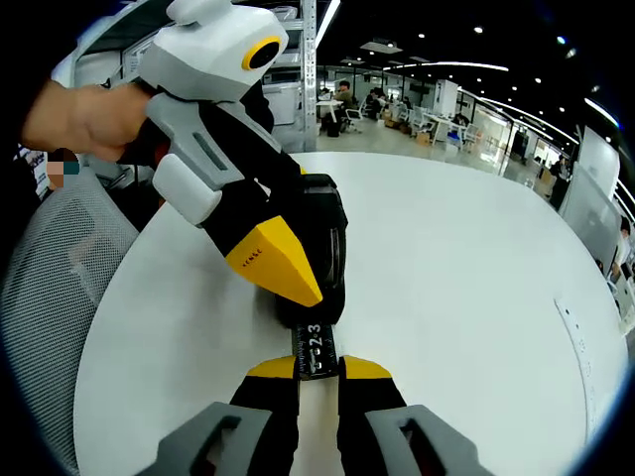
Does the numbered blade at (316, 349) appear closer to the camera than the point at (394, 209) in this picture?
yes
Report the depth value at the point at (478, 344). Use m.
Somewhere near 0.127 m.
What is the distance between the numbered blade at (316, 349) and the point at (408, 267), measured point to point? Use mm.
~124 mm
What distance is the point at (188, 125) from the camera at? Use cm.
It's about 6.7 cm away.
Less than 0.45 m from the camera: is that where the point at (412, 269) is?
yes
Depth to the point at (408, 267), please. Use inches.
The point at (408, 267) sits about 7.5 in away.
